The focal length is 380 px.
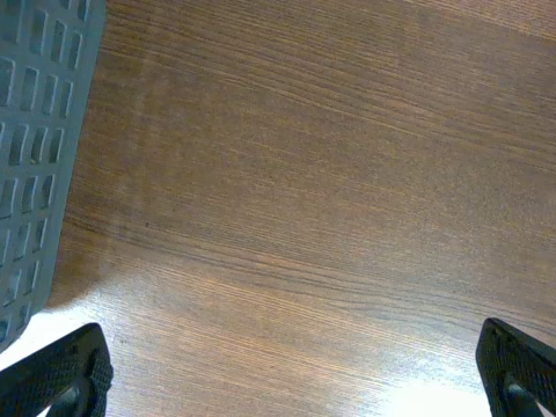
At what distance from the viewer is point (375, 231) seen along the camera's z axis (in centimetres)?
33.9

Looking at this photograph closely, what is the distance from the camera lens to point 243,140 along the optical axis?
341mm

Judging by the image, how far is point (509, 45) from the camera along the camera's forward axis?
313 millimetres

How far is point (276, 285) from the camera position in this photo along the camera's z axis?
1.155ft

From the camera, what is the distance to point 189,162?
1.141ft

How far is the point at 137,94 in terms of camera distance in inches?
13.61

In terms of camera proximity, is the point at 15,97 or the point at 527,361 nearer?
the point at 527,361

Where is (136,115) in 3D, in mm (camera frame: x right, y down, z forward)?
(-128, -85, 348)

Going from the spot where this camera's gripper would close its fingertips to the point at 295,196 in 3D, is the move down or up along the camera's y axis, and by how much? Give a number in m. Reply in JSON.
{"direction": "up", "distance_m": 0.045}

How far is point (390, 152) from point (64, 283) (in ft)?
1.090

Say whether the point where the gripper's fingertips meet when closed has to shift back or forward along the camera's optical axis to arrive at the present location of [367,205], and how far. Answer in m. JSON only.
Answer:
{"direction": "forward", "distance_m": 0.242}

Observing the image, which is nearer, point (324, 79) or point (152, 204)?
point (324, 79)

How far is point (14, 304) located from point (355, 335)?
11.35 inches

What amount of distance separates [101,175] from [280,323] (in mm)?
217

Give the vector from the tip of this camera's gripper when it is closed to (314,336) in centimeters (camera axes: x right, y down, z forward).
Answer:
(3.1, 8.7, 25.9)

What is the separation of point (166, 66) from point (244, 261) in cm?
19.0

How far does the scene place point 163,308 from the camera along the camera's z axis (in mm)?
364

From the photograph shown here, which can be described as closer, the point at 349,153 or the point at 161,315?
the point at 349,153

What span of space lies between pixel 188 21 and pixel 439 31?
220 mm

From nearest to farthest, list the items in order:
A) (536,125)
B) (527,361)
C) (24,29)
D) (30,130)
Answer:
(527,361)
(24,29)
(30,130)
(536,125)

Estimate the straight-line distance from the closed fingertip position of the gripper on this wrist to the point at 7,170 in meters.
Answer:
0.249

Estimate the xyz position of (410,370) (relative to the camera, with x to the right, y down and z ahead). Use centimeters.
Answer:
(12.6, 15.4, 34.9)

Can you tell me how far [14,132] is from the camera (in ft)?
0.827

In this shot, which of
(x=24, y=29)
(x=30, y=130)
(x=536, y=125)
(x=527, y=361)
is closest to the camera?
(x=527, y=361)

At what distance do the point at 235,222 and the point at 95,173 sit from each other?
0.138 meters

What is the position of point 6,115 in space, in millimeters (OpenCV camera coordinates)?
(-169, -58, 240)

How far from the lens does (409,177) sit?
13.06 inches
